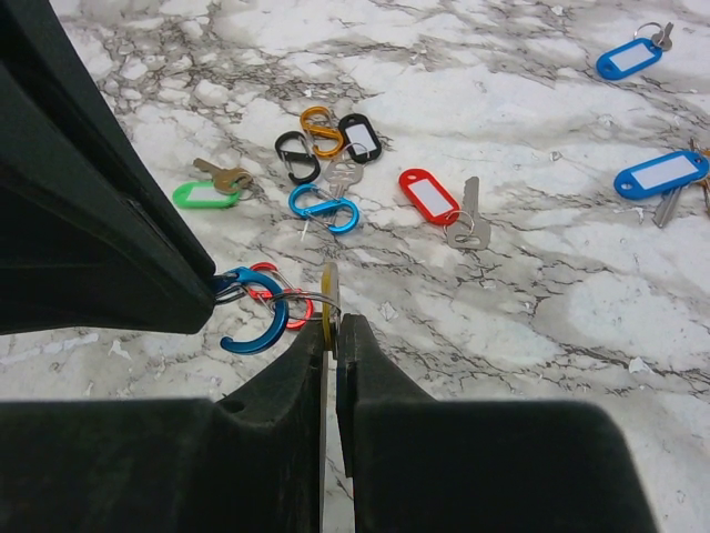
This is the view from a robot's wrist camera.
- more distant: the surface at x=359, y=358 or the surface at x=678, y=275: the surface at x=678, y=275
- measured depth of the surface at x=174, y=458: 1.2 inches
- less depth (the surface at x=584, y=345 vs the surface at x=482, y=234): the surface at x=584, y=345
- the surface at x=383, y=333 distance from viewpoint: 9.1 inches
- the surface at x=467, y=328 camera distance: 8.9 inches
